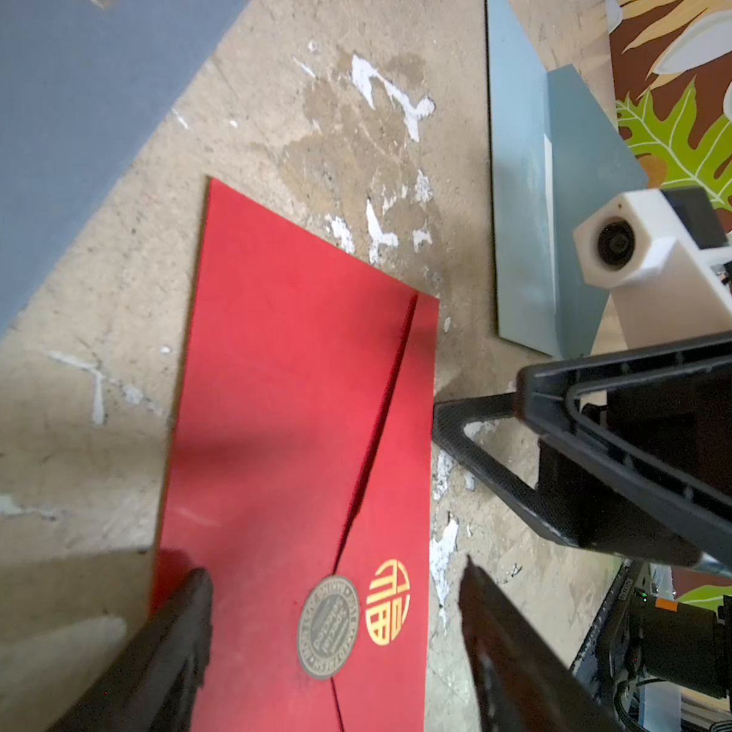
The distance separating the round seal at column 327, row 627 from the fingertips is 38 millimeters.
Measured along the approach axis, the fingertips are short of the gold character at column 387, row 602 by 30 millimeters.
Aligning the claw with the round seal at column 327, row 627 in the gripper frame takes 4 millimeters left and 35 millimeters down.
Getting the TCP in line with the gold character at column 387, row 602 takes 16 millimeters right and 48 millimeters down.
